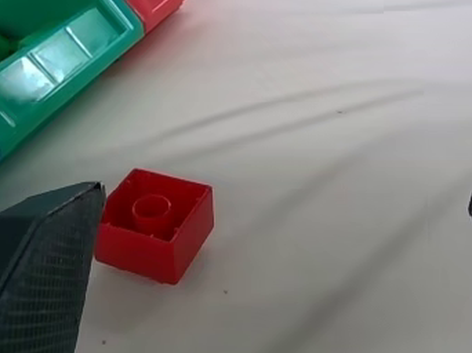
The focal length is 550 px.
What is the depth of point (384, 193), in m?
0.214
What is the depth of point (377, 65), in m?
0.303
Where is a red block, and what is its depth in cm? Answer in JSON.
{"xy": [158, 222], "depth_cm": 17.7}
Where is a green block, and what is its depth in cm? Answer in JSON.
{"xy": [32, 22], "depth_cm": 28.5}
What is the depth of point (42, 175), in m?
0.227
